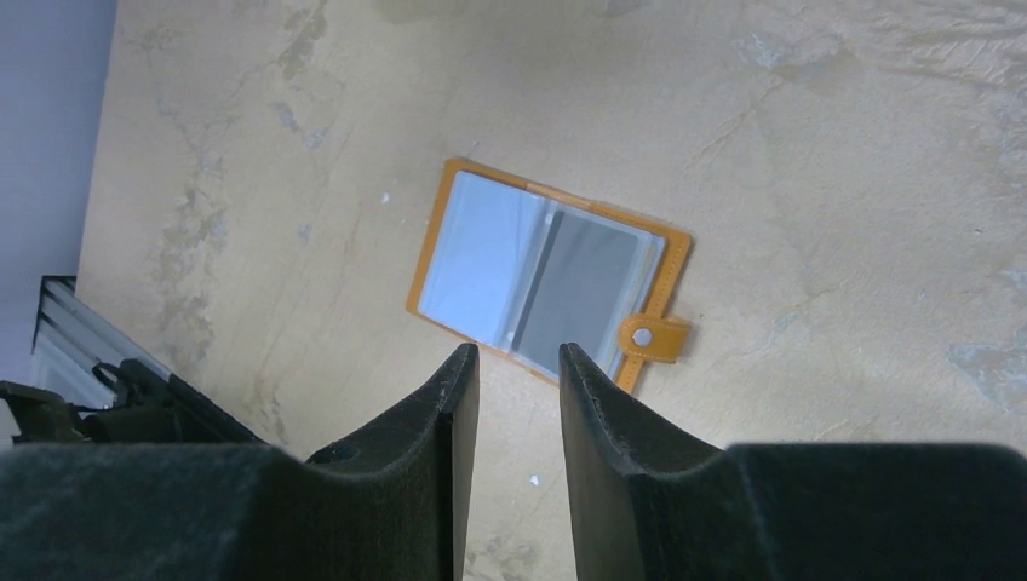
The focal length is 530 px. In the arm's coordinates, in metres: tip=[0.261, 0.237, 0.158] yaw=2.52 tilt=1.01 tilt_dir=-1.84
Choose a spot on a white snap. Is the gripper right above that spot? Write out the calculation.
White snap: at (643, 335)
Going straight down, the gripper lands at: (634, 336)
Gap right in the picture ≈ 0.004 m
Gap up in the picture ≈ -0.001 m
Picture right, in the arm's axes = (cos(yaw), sin(yaw)) = (cos(2.52), sin(2.52)) = (-0.813, 0.582)
Picture up, in the arm's axes = (-sin(yaw), cos(yaw)) = (-0.582, -0.813)
Move = gap right × picture right + gap up × picture up = 0.004 × (-0.813, 0.582) + (-0.001) × (-0.582, -0.813) = (-0.003, 0.003) m
New position = tip + move = (0.261, 0.237) + (-0.003, 0.003) = (0.258, 0.240) m
Distance to move = √((-0.003)² + 0.003²) = 0.004 m
Lined up (within 0.02 m)? 0.004 < 0.02, so yes
